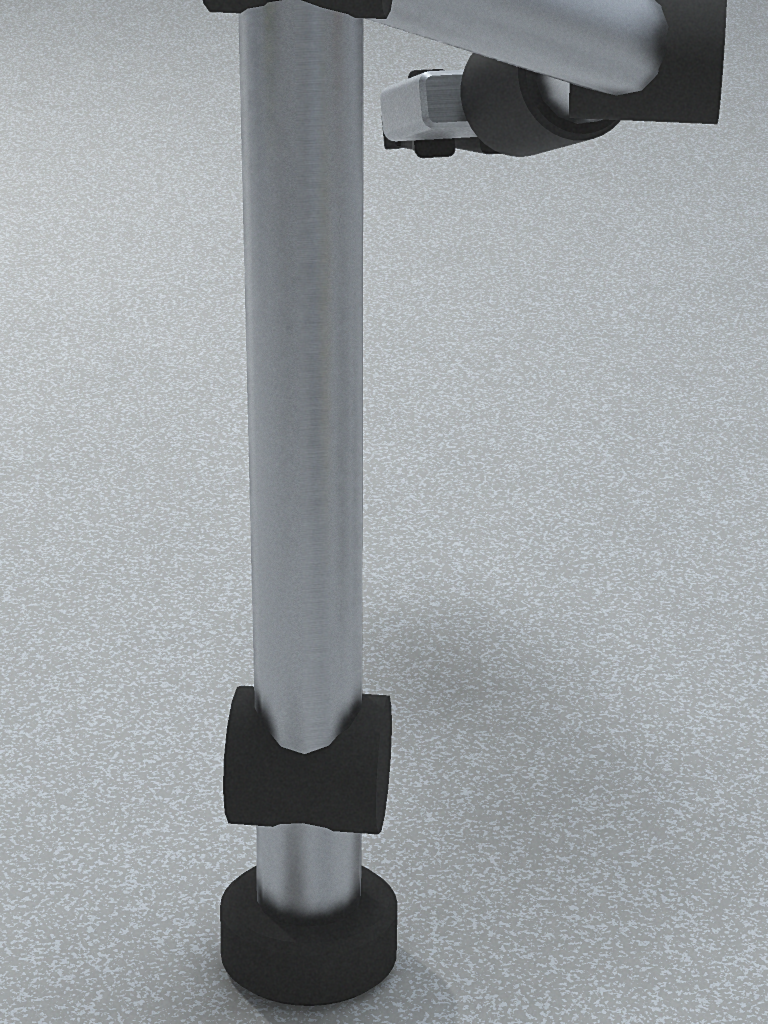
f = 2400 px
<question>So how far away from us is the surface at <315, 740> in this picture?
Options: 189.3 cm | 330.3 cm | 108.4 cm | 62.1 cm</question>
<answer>108.4 cm</answer>
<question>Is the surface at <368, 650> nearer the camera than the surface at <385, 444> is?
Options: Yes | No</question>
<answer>Yes</answer>
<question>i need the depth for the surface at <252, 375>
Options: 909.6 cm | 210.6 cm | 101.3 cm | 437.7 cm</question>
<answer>101.3 cm</answer>
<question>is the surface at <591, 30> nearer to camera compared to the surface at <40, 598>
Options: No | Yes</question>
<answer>Yes</answer>
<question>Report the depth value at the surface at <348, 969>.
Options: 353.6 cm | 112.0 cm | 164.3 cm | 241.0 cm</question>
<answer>112.0 cm</answer>
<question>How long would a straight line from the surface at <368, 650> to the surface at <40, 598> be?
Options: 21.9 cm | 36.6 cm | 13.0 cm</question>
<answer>21.9 cm</answer>
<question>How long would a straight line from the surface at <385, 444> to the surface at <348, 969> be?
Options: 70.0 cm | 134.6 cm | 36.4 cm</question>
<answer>70.0 cm</answer>
